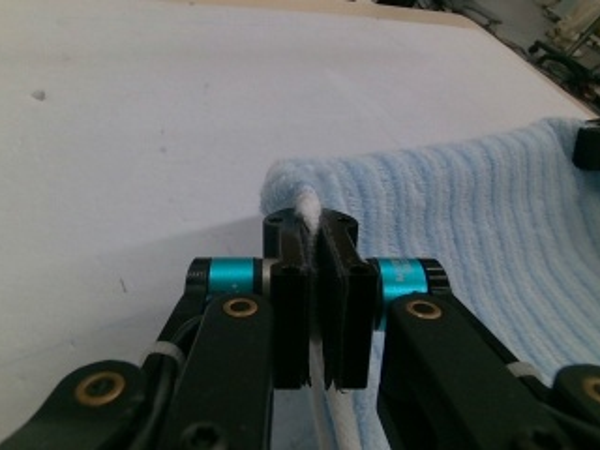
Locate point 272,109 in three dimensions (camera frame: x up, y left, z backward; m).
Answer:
(0.067, 0.016, -0.235)

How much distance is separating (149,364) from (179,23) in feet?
0.831

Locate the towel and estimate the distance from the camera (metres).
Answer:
(505,244), 0.217 metres

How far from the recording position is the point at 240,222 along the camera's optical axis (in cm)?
17.2

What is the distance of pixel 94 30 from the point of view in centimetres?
21.6

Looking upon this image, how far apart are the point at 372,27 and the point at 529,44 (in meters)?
3.433

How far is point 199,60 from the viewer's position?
0.237 m

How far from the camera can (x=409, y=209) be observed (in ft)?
0.621

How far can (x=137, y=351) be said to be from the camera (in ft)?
0.400

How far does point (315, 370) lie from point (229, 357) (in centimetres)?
3.8

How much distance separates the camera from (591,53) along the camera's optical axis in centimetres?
319.1

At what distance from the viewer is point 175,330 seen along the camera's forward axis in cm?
6.9

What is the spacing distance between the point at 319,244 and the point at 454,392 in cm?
4.6

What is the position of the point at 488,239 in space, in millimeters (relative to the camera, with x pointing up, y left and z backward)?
(-7, -95, -214)

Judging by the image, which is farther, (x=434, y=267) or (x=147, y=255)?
(x=147, y=255)

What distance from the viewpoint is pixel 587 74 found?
2.915 metres

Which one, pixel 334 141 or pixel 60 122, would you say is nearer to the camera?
pixel 60 122

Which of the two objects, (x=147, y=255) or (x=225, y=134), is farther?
(x=225, y=134)
